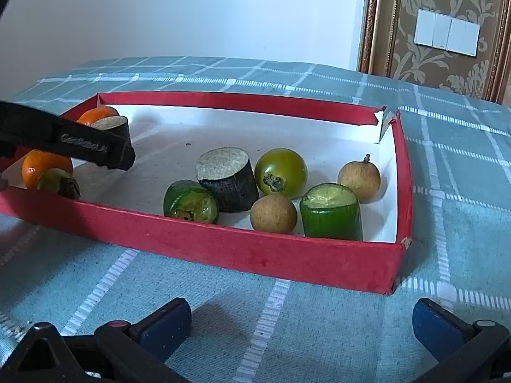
If a cloth were dragged sideways across the view toward the right, which would be the final one it met, the cucumber stub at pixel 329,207 or the dark cut cylinder at pixel 225,173?
[A] the dark cut cylinder
[B] the cucumber stub
Answer:
[B] the cucumber stub
To guard the cucumber stub against a sideways collision with the dark cut cylinder at pixel 225,173, on which side of the cucumber stub should a bumper go, right or left?
[A] left
[B] right
Answer:
[A] left
